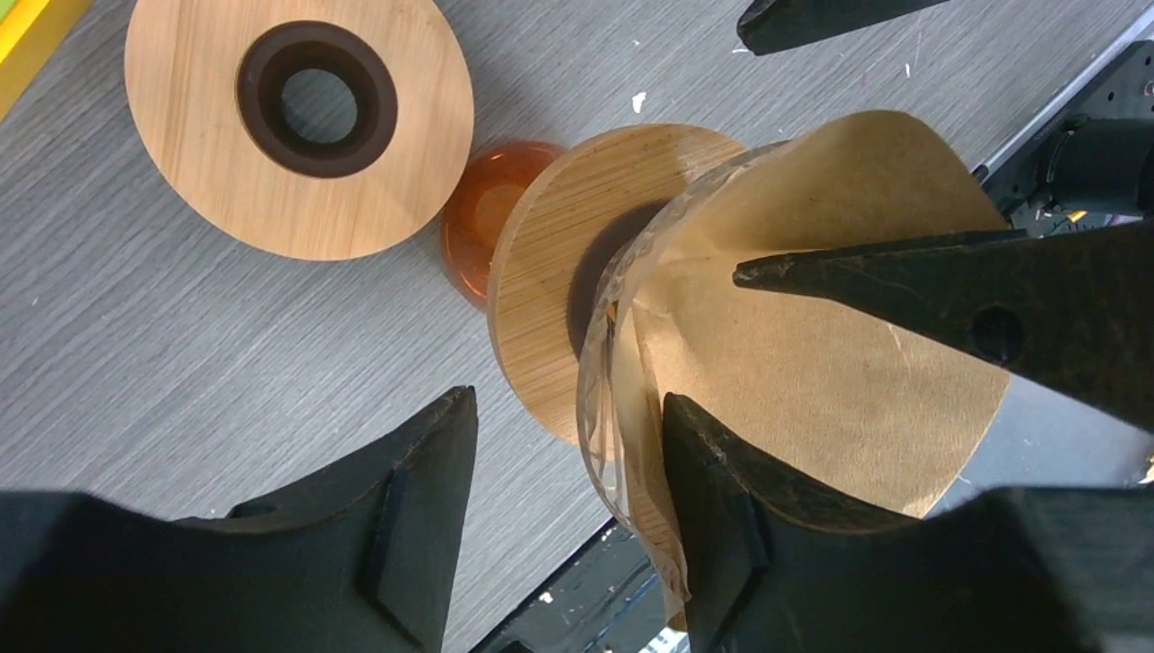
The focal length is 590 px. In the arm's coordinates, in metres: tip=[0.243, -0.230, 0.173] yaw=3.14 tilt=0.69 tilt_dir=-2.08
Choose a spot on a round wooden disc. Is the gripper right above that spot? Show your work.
Round wooden disc: pixel (310, 216)
Spot straight below the gripper: (544, 378)
Error right in the image ~ -0.059 m
Error up in the image ~ 0.038 m
Image right, in the arm's axes = (cos(yaw), sin(yaw)) = (cos(3.14), sin(3.14)) = (-1.000, 0.002)
Image up, in the arm's axes = (-sin(yaw), cos(yaw)) = (-0.002, -1.000)
Move = error right * image right + error up * image up = -0.059 * (-1.000, 0.002) + 0.038 * (-0.002, -1.000) = (0.059, -0.038) m
Goal = tip + move = (0.243, -0.230) + (0.059, -0.038) = (0.302, -0.268) m
Length of the move = sqrt(0.059**2 + (-0.038)**2) = 0.070 m
Lined up (within 0.02 m)? 0.070 >= 0.02, so no
